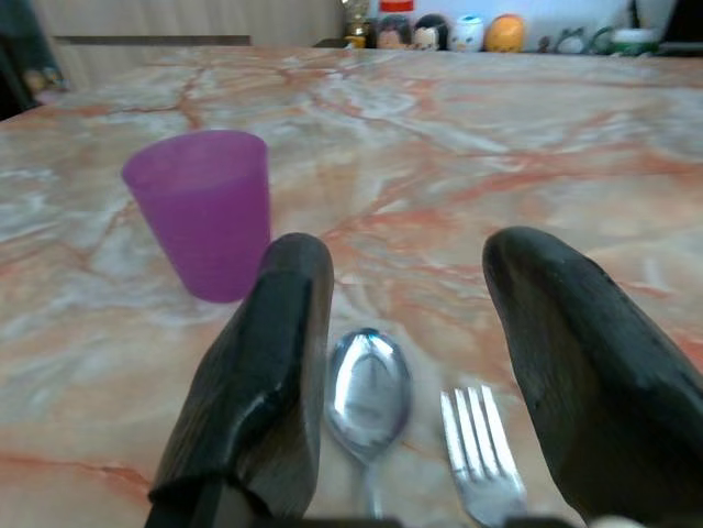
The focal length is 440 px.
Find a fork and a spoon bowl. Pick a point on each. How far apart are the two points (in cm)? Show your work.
Fork: pixel (479, 452), depth ≈ 17.8 cm
Spoon bowl: pixel (371, 387), depth ≈ 19.6 cm
Gap across the image ≈ 4.8 cm
Depth gap = 19.6 − 17.8 = 1.8 cm
Distance = √(gap across the image² + depth gap²) = √(4.8² + 1.8²) = 5.1 cm
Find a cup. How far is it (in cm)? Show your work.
Pixel: (203, 209)
Edge pixels: (146, 220), (269, 214)
Apparent size = √((269 − 146)² + (220 − 214)²) = 123 px
Real size ≈ 6.1 cm
Distance from the camera = focal length × real size / apparent size = 440 × 6.1 / 123 = 21.8 cm
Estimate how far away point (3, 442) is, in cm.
19.3
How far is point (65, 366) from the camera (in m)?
0.23
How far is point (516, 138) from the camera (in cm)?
42.5
